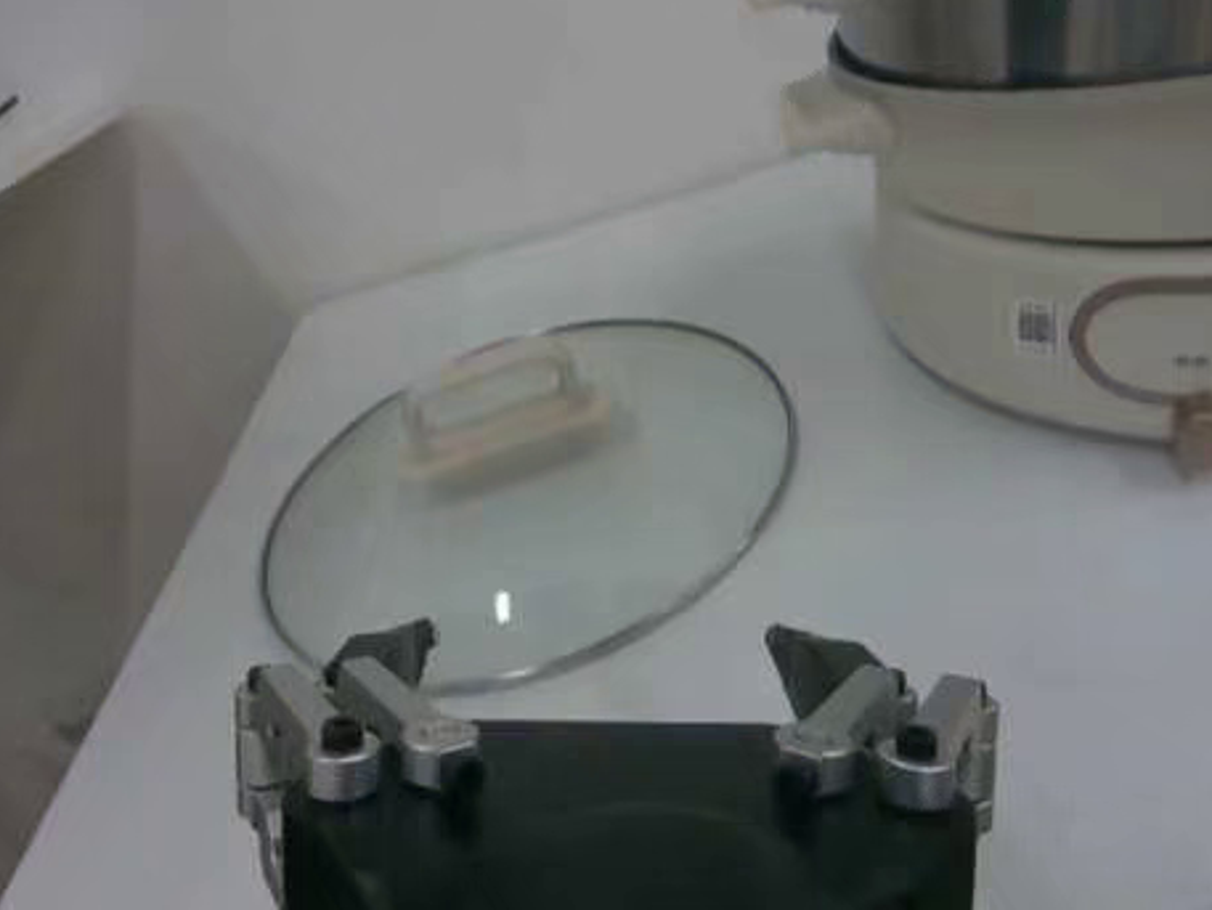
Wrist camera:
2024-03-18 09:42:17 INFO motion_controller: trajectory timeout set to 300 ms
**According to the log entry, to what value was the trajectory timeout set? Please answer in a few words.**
300 ms

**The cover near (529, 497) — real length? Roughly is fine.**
0.27 m

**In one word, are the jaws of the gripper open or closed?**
Open

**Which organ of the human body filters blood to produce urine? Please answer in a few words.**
The kidney

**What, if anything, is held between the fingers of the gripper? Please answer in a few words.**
Nothing; it is empty.

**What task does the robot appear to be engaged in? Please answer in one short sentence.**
The robot appears to be preparing to pick up a glass lid beside a cooking pot.

